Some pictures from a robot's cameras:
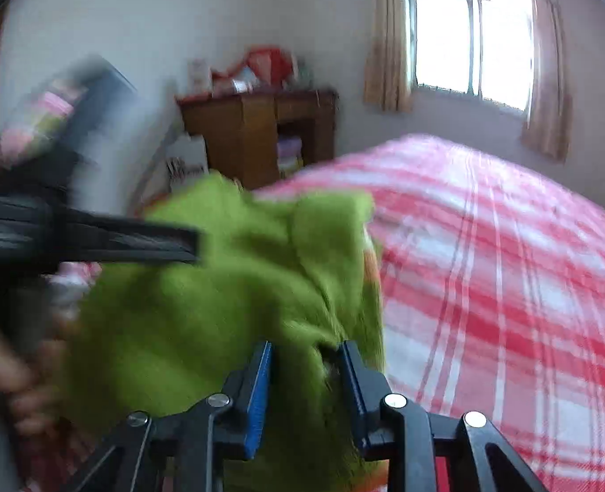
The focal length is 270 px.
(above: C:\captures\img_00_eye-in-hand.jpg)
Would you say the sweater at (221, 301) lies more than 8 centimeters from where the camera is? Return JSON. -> {"value": true}
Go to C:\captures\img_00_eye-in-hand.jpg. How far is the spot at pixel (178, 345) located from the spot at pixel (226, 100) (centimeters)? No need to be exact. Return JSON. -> {"value_cm": 155}
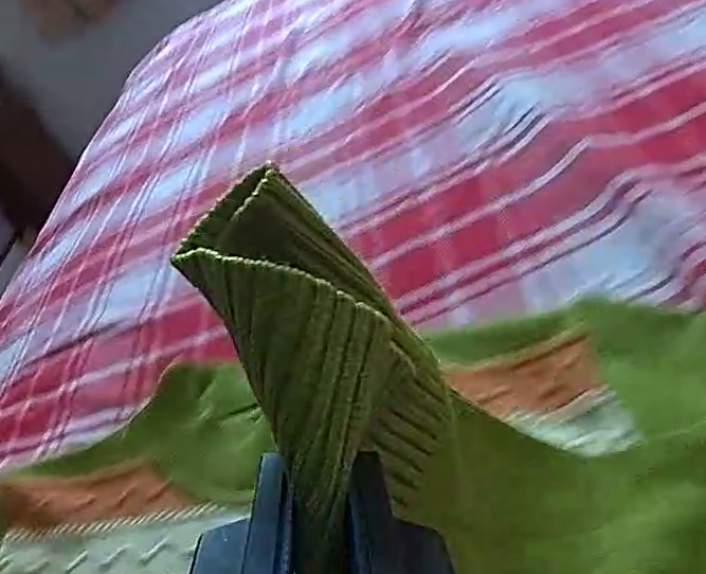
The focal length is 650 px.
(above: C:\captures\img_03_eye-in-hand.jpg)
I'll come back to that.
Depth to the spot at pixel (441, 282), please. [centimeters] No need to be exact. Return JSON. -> {"value_cm": 34}
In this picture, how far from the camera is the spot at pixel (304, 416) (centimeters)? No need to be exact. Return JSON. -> {"value_cm": 10}
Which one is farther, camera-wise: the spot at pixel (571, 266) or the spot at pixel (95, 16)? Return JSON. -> {"value": "spot at pixel (95, 16)"}
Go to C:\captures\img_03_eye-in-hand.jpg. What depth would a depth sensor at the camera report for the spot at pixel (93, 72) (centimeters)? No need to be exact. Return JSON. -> {"value_cm": 208}
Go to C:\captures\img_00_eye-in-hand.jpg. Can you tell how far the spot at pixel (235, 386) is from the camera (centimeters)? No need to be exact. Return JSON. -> {"value_cm": 8}
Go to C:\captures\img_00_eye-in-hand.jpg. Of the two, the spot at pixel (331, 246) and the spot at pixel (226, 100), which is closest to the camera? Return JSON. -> {"value": "spot at pixel (331, 246)"}
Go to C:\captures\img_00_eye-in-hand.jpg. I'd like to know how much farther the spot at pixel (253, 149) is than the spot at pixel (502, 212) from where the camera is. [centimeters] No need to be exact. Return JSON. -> {"value_cm": 115}
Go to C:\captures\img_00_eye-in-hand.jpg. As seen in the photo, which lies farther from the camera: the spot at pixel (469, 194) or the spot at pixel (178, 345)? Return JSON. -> {"value": "spot at pixel (469, 194)"}
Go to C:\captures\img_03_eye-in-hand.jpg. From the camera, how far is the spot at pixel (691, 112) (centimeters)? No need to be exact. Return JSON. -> {"value_cm": 33}
